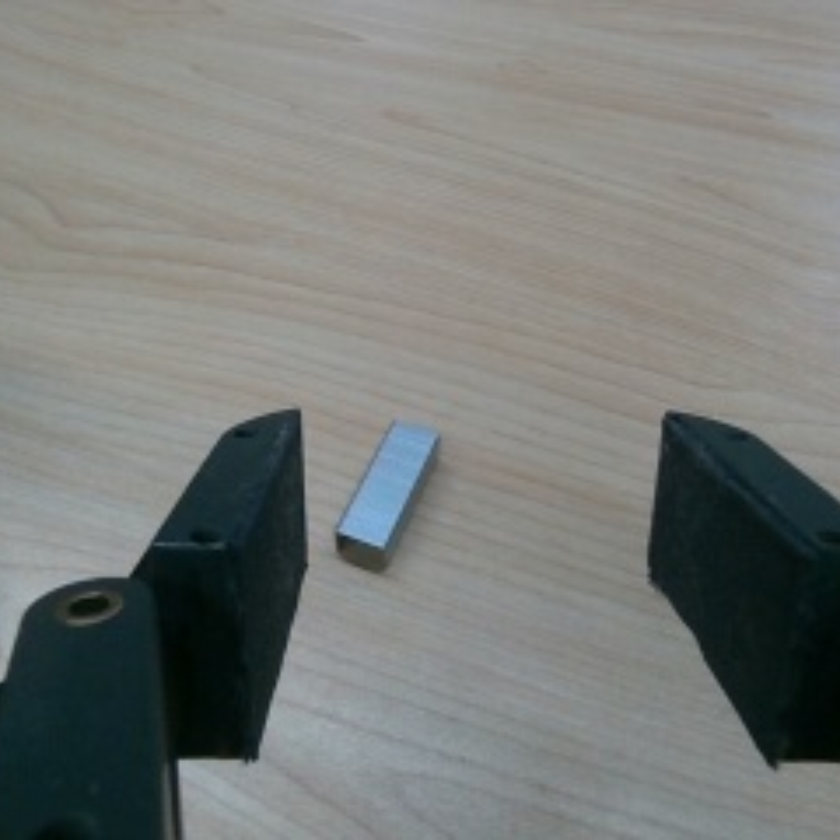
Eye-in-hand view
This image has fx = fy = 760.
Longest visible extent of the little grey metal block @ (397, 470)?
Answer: ~37 millimeters
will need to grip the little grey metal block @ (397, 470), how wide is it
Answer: ~13 millimeters
